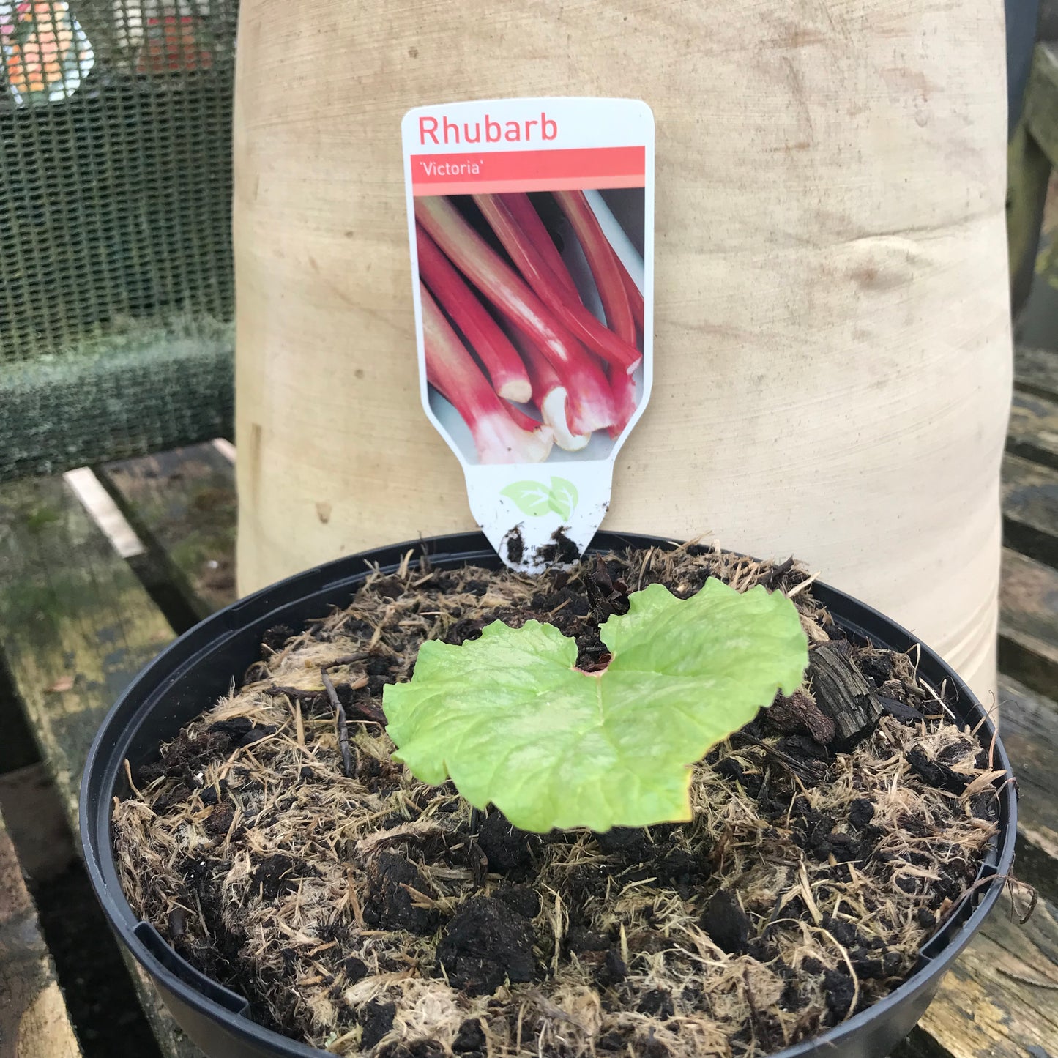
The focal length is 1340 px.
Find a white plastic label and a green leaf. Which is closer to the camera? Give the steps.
White plastic label: at (532, 304), depth ≈ 37.3 cm
Green leaf: at (596, 716), depth ≈ 28.4 cm
Compare the depths: 28.4 < 37.3
Answer: green leaf
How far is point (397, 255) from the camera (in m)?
0.38
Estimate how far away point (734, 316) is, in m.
0.37
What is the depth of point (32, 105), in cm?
55.1
